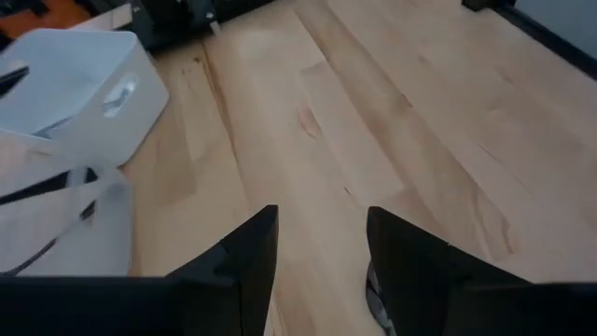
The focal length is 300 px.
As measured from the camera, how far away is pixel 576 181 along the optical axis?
227 millimetres

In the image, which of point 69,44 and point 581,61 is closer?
point 581,61

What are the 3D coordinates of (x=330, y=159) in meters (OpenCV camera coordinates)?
(0.028, -0.011, 0.279)

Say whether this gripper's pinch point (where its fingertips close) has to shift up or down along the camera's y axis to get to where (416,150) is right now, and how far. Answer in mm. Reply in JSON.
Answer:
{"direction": "up", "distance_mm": 37}

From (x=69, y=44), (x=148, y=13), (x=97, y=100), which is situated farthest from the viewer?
(x=148, y=13)

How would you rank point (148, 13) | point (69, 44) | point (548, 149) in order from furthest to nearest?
point (148, 13) > point (69, 44) > point (548, 149)

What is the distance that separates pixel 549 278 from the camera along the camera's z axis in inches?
7.82

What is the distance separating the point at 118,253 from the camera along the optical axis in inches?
10.71

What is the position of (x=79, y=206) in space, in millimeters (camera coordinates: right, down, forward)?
(-227, 37, 308)

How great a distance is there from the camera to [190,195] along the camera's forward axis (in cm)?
29.0

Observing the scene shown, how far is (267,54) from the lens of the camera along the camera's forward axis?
373 millimetres

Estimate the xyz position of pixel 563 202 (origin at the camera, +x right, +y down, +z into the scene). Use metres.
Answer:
(0.195, 0.023, 0.221)

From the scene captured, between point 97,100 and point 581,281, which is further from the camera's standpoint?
point 97,100

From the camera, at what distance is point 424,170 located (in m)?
0.26

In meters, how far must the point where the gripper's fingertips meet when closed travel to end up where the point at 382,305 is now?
0.13

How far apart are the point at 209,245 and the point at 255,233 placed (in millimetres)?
197

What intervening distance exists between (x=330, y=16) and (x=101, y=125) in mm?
296

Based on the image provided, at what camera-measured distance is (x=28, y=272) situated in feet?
0.92

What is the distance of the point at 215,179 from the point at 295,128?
0.309 ft

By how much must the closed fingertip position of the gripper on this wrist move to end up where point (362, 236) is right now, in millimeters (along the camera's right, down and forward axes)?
(39, 32, 128)

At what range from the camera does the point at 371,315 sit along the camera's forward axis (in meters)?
0.21

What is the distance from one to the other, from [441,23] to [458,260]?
356 mm

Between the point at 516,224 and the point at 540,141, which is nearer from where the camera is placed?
the point at 516,224

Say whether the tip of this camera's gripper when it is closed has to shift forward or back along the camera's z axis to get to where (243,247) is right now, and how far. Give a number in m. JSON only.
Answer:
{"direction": "back", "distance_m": 0.037}

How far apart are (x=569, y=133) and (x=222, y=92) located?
1.106 feet

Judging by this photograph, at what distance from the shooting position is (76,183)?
325 mm

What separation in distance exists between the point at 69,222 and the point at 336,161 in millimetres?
272
